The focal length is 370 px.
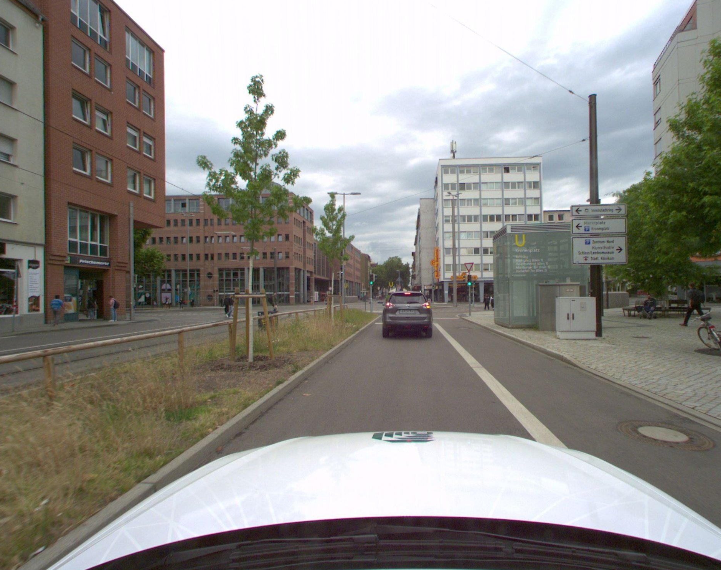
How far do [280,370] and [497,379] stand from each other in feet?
13.5

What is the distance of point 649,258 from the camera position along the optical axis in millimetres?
17792

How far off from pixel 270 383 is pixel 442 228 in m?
60.8

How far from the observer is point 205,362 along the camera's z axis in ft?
26.7

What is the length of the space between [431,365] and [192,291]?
71204 millimetres

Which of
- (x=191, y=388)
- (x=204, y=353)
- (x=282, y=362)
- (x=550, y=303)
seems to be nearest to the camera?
(x=191, y=388)

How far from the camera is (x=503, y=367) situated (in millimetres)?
7707

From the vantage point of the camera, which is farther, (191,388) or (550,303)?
(550,303)

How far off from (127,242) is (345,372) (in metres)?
28.0

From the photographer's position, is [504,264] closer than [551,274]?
No

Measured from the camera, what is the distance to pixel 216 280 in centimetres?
7061

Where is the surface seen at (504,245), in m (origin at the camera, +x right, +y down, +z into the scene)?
(6.29, -1.71, 15.65)

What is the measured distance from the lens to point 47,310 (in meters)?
23.3

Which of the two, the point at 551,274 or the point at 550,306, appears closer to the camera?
the point at 550,306

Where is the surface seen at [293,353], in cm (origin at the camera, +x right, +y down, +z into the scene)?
(-160, 168, 940)

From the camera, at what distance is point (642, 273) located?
1828 cm

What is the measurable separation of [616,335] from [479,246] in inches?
2078

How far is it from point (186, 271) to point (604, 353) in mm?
73552

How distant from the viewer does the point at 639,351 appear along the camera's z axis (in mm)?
8389

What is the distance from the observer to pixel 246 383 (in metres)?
6.33

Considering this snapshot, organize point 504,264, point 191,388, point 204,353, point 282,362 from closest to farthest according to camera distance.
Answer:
point 191,388 < point 282,362 < point 204,353 < point 504,264

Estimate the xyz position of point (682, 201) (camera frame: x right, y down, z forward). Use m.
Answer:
(8.23, -2.10, 8.73)

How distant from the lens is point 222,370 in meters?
7.42
